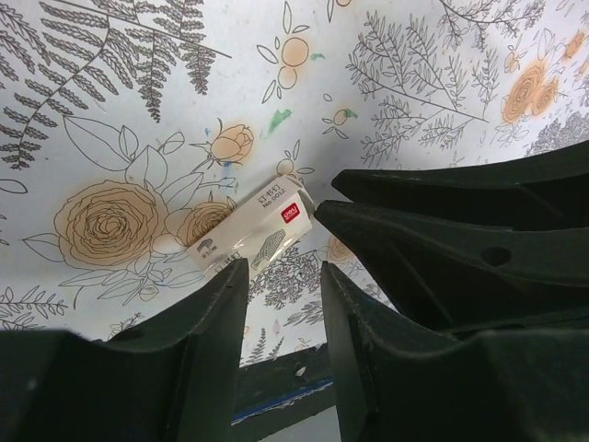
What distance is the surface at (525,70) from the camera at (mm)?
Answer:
It's roughly 249 mm from the lens.
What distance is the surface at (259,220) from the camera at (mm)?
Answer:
It's roughly 158 mm from the lens.
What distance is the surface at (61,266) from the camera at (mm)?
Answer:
It's roughly 136 mm from the lens.
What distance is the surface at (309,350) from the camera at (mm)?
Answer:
It's roughly 298 mm from the lens.
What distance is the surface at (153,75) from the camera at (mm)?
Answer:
It's roughly 118 mm from the lens.
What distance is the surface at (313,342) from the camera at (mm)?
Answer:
It's roughly 291 mm from the lens.
